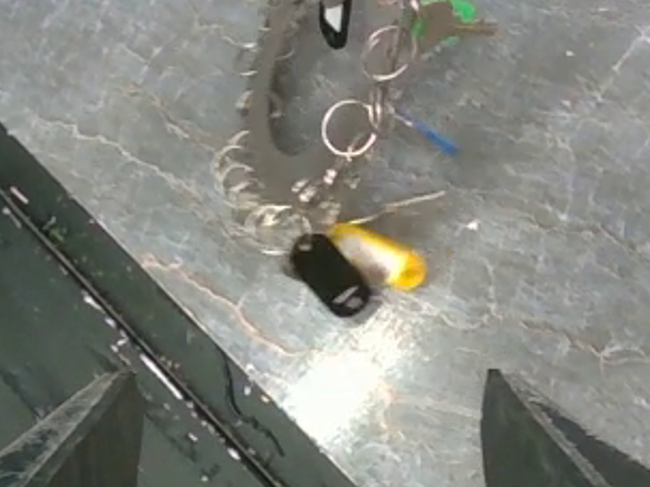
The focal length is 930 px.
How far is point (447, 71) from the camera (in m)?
0.46
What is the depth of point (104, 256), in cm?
48.5
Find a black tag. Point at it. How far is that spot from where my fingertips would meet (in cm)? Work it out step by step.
Where the fingertips would meet: at (309, 397), depth ≈ 14.9 cm
Black tag: at (322, 269), depth ≈ 43.5 cm
Forward = object depth - fingertip depth = 43.5 - 14.9 = 28.6 cm
Right of the fingertips ≈ 0.2 cm
Down from the fingertips ≈ -2.6 cm
Distance = √(forward² + right² + down²) = √(28.6² + 0.2² + (-2.6)²) = 28.7 cm
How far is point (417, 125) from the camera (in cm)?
45.2
